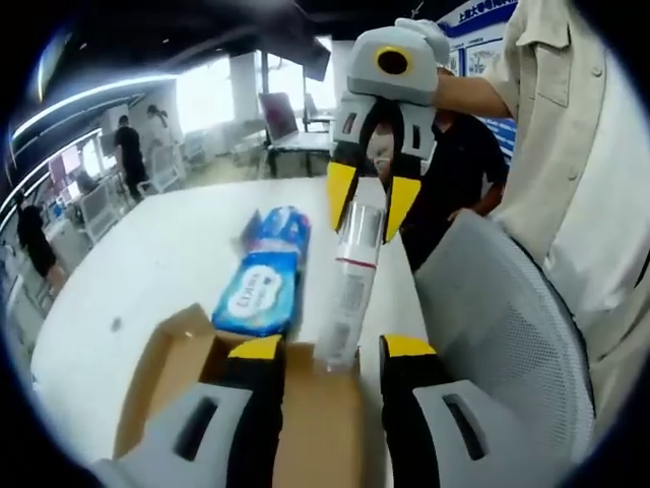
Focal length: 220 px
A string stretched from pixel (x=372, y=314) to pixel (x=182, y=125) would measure 596.8 cm.
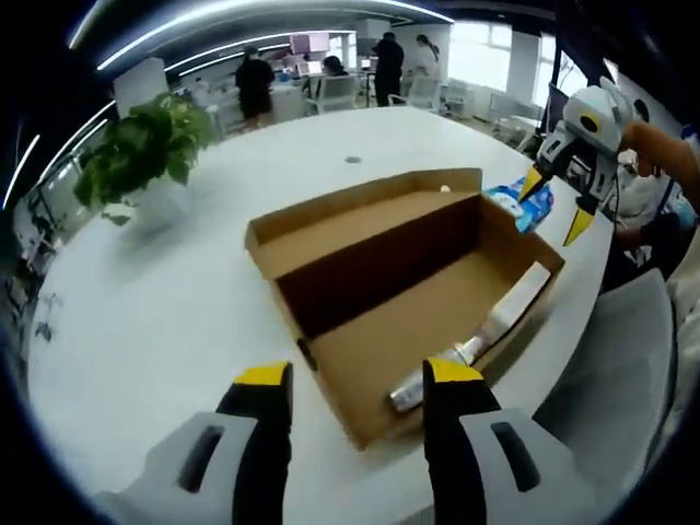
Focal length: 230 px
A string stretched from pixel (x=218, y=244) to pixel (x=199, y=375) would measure 22.6 cm.
